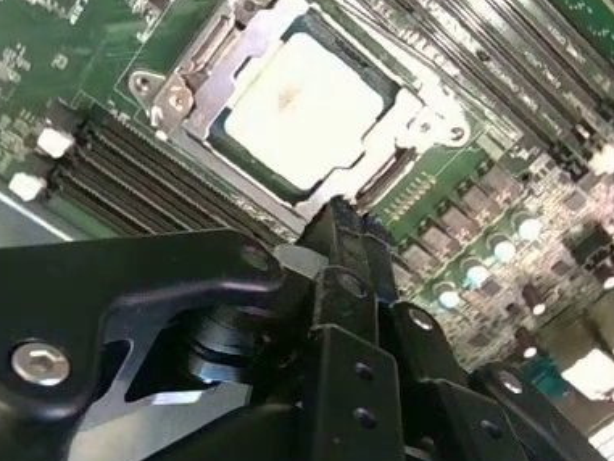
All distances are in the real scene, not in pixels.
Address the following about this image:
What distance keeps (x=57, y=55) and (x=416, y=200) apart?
0.13 metres

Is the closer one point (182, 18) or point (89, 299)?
point (89, 299)

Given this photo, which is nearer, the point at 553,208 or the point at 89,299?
the point at 89,299

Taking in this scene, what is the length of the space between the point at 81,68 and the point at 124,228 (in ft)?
0.20

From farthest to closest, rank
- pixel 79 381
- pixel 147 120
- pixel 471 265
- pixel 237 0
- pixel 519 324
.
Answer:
pixel 519 324
pixel 471 265
pixel 147 120
pixel 237 0
pixel 79 381

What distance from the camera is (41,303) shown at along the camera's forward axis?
0.253ft

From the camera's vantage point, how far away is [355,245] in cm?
14.4

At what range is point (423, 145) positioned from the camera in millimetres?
224

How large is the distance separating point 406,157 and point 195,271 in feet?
0.46

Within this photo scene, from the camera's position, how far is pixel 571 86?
217 millimetres

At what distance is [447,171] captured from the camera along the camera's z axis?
0.23m

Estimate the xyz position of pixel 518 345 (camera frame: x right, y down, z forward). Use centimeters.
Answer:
(9.0, 4.9, 27.1)

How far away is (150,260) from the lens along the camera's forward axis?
96 mm

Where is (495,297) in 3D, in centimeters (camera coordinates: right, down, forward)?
(7.7, 2.7, 26.0)

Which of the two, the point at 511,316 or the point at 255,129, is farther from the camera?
the point at 511,316

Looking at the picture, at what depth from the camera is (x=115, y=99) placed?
222 millimetres

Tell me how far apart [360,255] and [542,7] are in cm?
11.7

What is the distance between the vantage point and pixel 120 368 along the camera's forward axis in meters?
0.09

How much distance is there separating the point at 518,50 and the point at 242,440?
6.97 inches

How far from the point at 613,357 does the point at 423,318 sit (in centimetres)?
15.2

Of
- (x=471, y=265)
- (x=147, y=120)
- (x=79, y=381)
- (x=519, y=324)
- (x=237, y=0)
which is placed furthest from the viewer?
(x=519, y=324)

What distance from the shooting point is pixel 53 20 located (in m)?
0.21

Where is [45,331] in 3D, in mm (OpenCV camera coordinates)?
(-30, 12, 73)
